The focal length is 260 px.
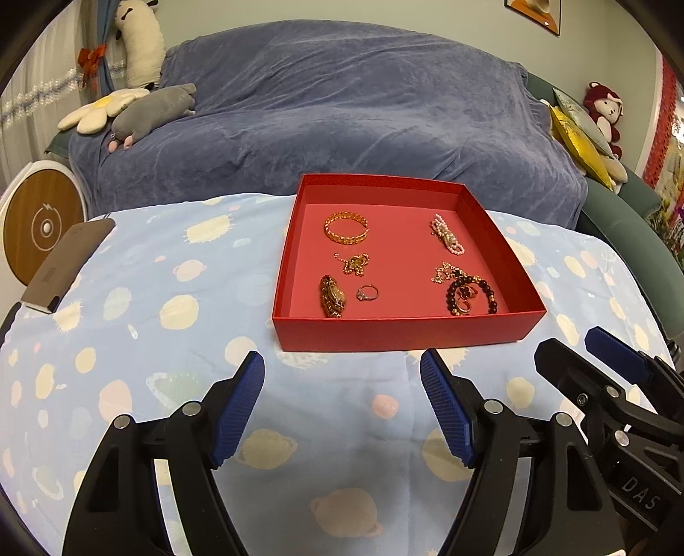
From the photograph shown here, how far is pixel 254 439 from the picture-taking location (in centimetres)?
16.3

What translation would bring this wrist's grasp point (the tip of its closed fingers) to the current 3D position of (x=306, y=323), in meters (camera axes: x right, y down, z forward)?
(-0.026, -0.009, 0.055)

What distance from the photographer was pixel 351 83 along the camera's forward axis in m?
0.872

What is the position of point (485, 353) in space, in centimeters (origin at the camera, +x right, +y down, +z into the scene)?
(13.6, 6.3, 22.3)

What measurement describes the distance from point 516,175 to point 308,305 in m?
0.919

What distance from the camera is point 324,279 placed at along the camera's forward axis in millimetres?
261

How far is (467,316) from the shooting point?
18.8 cm

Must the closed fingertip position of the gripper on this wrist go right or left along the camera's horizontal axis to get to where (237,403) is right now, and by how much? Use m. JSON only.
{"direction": "left", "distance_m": 0.038}

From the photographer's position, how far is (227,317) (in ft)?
0.767

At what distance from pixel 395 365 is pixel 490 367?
0.095 m

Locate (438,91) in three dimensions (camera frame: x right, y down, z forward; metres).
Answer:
(0.432, -0.887, 0.903)

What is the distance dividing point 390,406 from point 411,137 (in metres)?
0.787

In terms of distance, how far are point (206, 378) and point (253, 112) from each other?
40.60 inches

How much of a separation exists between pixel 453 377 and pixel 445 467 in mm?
122

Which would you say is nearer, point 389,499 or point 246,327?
point 389,499

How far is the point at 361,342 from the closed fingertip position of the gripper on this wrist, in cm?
7.9

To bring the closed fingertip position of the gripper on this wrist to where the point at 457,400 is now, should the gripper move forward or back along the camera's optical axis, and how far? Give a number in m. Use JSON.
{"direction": "back", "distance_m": 0.052}

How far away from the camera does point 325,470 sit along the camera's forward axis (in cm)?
15.2

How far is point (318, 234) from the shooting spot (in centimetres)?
32.6

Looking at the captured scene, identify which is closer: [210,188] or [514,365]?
[514,365]

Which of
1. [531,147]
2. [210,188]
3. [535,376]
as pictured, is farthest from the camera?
[531,147]

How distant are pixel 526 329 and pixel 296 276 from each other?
24.0 cm

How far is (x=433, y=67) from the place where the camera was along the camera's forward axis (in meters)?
0.874

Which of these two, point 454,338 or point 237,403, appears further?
point 454,338

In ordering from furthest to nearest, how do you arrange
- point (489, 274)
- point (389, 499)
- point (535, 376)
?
point (489, 274)
point (535, 376)
point (389, 499)

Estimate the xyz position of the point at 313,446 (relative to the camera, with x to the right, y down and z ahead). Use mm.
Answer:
(-21, 114, 164)

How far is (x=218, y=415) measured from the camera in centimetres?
7.2
